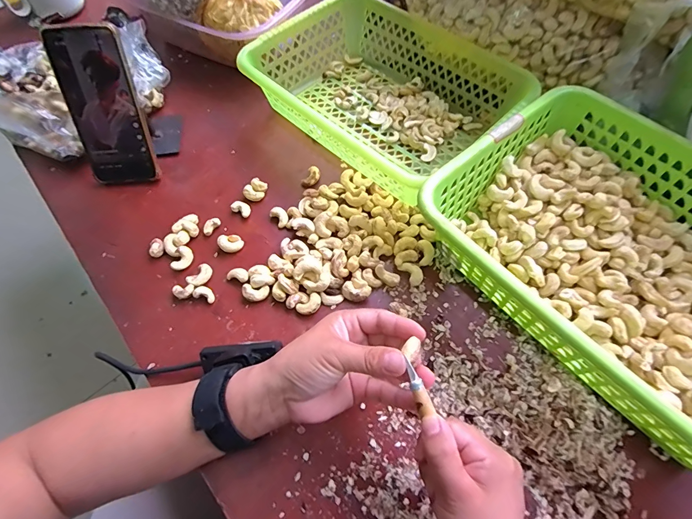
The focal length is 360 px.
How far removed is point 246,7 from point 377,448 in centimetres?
57.2

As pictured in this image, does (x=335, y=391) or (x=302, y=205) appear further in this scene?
(x=302, y=205)

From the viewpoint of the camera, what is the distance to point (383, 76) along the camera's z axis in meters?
0.559

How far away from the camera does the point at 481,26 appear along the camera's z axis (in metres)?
0.456

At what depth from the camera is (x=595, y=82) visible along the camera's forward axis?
0.450 m

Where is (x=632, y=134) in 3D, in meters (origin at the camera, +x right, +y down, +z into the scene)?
(0.308, -0.134, 0.384)

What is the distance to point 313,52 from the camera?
536 millimetres

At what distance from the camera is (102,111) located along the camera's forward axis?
413mm

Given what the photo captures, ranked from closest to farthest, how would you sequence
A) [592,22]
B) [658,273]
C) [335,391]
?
[335,391] < [658,273] < [592,22]

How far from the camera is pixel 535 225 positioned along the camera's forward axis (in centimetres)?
37.0

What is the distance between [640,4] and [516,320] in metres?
0.360

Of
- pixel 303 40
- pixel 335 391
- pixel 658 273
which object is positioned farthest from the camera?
pixel 303 40

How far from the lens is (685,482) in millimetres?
297

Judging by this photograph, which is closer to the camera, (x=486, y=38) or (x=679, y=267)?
(x=679, y=267)

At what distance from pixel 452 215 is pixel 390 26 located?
323 millimetres

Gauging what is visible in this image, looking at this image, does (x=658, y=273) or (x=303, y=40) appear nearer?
(x=658, y=273)

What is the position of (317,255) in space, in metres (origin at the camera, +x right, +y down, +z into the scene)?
(-0.031, -0.005, 0.396)

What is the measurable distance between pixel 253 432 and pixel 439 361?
17.9 cm

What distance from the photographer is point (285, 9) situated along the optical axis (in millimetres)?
524

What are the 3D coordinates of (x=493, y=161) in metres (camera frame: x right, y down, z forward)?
(0.161, -0.107, 0.390)

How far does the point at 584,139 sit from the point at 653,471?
34.0cm

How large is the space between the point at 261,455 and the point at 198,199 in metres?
0.298

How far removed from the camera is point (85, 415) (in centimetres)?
27.9
